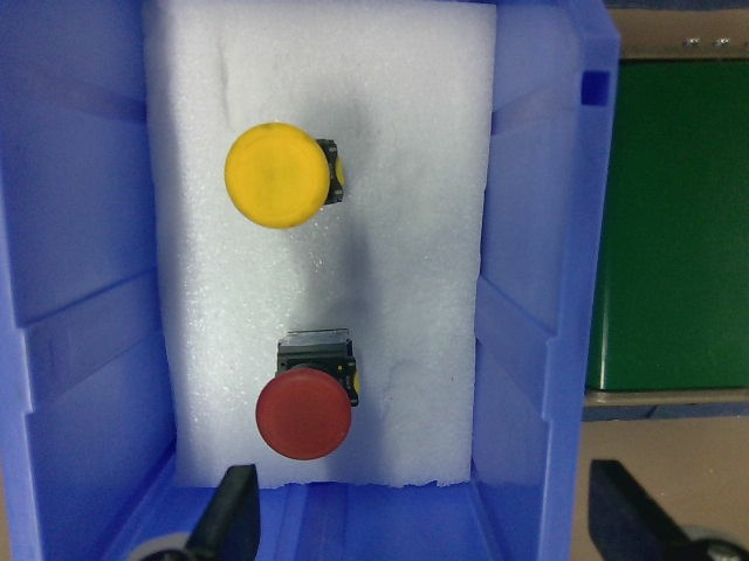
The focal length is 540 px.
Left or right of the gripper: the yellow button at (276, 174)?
left
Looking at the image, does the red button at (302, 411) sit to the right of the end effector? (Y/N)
N
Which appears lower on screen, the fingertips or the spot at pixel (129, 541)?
the spot at pixel (129, 541)
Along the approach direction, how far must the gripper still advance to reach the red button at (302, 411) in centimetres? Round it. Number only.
6
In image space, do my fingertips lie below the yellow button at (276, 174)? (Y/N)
Y
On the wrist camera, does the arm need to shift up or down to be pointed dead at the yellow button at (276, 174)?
up
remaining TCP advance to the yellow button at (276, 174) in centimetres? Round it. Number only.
5
